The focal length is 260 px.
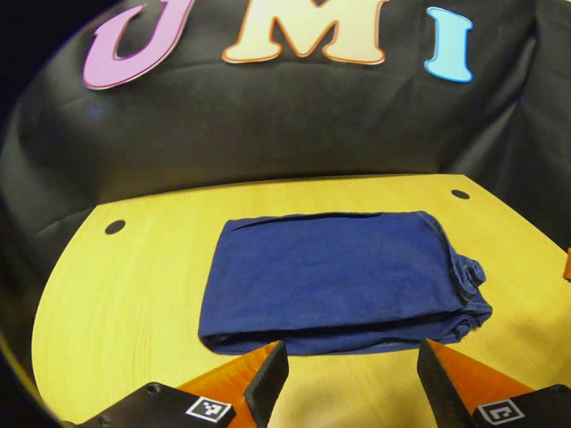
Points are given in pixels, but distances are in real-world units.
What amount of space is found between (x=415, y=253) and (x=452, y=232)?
0.708 ft

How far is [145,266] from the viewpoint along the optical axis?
40.9 centimetres

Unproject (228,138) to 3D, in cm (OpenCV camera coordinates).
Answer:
(-13.2, -18.6, 53.9)

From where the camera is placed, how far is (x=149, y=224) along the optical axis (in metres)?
0.525

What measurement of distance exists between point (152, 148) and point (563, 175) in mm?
1119

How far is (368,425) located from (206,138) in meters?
0.611

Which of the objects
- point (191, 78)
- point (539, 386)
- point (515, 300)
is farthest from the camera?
point (191, 78)

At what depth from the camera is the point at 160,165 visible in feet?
1.825

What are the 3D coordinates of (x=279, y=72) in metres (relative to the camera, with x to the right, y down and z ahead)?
(-0.037, -0.327, 0.458)

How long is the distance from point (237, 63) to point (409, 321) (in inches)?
22.73

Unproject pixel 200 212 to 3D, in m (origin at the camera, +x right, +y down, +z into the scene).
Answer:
(-0.187, -0.007, 0.545)

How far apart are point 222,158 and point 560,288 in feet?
2.566

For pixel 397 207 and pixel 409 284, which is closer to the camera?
pixel 409 284

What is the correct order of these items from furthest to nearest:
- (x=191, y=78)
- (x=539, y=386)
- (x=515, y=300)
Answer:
(x=191, y=78)
(x=515, y=300)
(x=539, y=386)

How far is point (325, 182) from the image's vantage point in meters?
0.611

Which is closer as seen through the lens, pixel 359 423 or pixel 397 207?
pixel 359 423

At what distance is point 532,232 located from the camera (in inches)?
16.38

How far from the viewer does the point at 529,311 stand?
0.785ft

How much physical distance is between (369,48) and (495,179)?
61.8cm

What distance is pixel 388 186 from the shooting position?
0.589 metres

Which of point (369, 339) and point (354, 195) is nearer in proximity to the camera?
point (369, 339)

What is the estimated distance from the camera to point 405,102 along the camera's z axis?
0.511 metres

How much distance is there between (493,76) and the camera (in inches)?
17.99
